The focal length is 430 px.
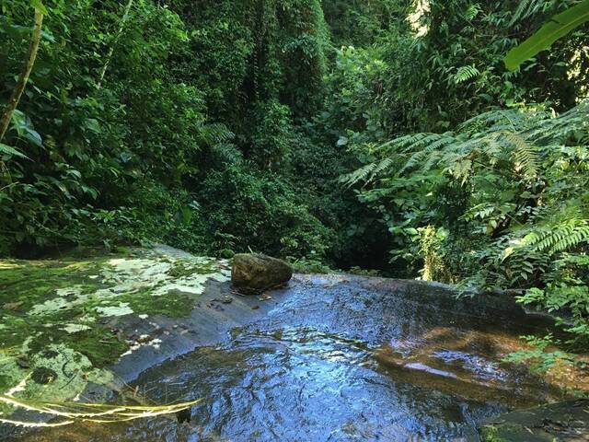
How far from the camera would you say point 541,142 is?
2805 mm

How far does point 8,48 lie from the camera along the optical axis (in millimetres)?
3197

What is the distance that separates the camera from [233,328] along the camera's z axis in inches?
121

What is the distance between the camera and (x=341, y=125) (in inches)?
411

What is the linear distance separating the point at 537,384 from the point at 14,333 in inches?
110

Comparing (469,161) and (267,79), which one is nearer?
(469,161)

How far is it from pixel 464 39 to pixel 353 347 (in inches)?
178

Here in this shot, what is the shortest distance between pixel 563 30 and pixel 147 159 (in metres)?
4.36

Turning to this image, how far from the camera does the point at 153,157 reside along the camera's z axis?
4.69 m

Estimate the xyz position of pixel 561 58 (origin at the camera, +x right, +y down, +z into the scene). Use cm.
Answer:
(300, -182, 483)

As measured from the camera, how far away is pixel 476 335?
3012 millimetres

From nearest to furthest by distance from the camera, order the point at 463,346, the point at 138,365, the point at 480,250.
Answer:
the point at 138,365 < the point at 463,346 < the point at 480,250

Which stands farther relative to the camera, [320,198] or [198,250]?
[320,198]

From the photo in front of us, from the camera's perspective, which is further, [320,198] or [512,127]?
[320,198]

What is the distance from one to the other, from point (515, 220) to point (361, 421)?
2.16 metres

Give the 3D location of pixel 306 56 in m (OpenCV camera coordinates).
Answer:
(0.29, -4.12, 10.77)

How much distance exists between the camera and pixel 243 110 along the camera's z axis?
9.92 metres

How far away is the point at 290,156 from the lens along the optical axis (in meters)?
9.79

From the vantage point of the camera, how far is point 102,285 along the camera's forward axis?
3178 millimetres

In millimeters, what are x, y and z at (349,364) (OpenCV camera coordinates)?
(330, 864, 2594)

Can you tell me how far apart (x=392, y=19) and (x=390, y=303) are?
756 cm

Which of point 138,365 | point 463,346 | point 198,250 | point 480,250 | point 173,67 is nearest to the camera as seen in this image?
point 138,365

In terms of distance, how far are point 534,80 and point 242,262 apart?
4115mm
